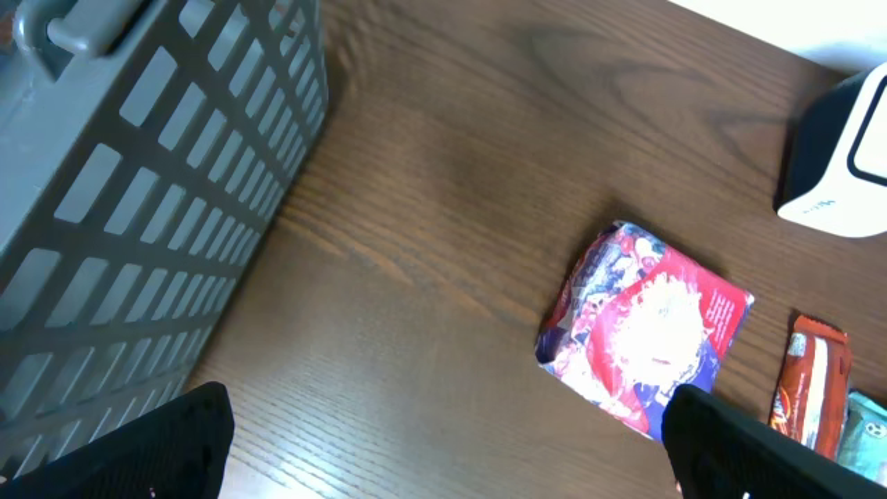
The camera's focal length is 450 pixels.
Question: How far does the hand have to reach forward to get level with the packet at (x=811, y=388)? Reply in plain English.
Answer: Roughly 21.1 centimeters.

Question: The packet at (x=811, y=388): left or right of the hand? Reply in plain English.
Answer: Should be right.

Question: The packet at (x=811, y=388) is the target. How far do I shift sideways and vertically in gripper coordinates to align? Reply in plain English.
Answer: You'd move 30.2 centimeters right and 19.2 centimeters down.

